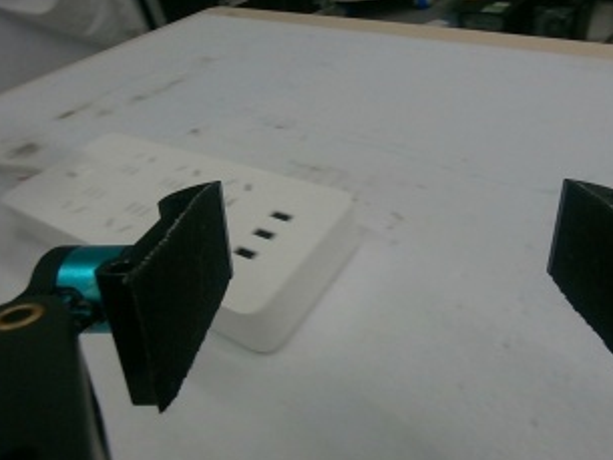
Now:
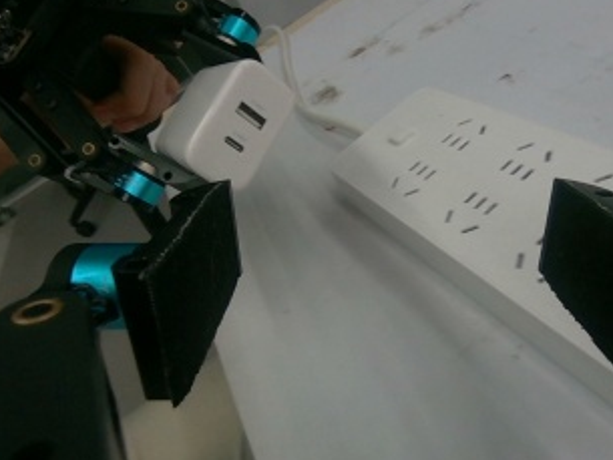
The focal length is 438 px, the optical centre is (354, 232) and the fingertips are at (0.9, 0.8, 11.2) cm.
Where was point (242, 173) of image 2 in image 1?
out of view
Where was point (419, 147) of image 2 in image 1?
[94, 176]
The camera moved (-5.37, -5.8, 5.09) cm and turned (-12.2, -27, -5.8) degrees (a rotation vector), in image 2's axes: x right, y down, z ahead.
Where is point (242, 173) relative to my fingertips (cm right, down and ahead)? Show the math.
Match in image 1: out of view, so can't triangulate
Depth ≈ 16.5 cm
Right of the camera = (x - centre x) · depth / focal length = (242 - 354) · 16.5 / 438 = -4.2 cm
Down from the camera = (y - centre y) · depth / focal length = (173 - 232) · 16.5 / 438 = -2.2 cm
Offset = (right, down, depth) - fingertips = (-4.2, -2.2, 16.5) - (0.9, 0.8, 11.2) = (-5.1, -3.0, 5.3) cm
Is that point where the fingertips would close? no
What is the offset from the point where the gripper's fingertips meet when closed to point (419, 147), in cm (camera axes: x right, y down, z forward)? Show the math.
Match in image 1: (94, 176)
Lens distortion: small
Without the rotation = (94, 176) rotated by (12.2, 27, 5.8) degrees = (330, 77)
Parallax in x = 330 - 419 = -89 px
Pixels from centre = 330 - 354 = -24 px
Depth = (focal length · move right - pixels from centre · move ahead) / parallax = (438 · (-5.37) - (-24) · 5.09) / (-89) = (-2352.06 - (-122.16)) / (-89) = -2229.9 / (-89) = 25.1 cm
Right of the camera = (x - centre x) · depth / focal length = (419 - 354) · 25.1 / 438 = 3.7 cm
Down from the camera = (y - centre y) · depth / focal length = (147 - 232) · 25.1 / 438 = -4.9 cm
Offset = (right, down, depth) - fingertips = (3.7, -4.9, 25.1) - (0.9, 0.8, 11.2) = (2.8, -5.7, 13.9) cm
Is that point where the fingertips would close? no
